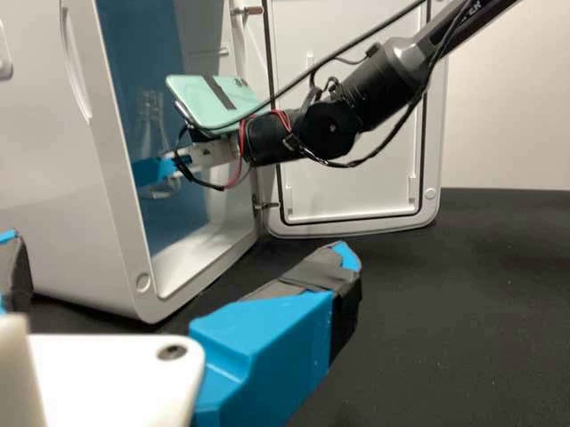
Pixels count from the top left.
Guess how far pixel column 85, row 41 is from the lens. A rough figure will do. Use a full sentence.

The depth of pixel column 85, row 41 is 32 cm.

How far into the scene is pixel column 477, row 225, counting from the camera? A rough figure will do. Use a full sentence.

Measured from the camera, pixel column 477, row 225 is 60 cm away.

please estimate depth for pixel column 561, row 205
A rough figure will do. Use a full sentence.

The picture puts pixel column 561, row 205 at a depth of 64 cm.

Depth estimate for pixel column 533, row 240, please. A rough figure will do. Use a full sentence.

Looking through the camera, pixel column 533, row 240 is about 53 cm away.

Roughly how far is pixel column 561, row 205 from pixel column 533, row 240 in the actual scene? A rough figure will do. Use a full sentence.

The distance separating pixel column 561, row 205 and pixel column 533, row 240 is roughly 16 cm.

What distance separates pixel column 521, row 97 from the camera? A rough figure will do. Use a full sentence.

The camera sees pixel column 521, row 97 at a depth of 67 cm.

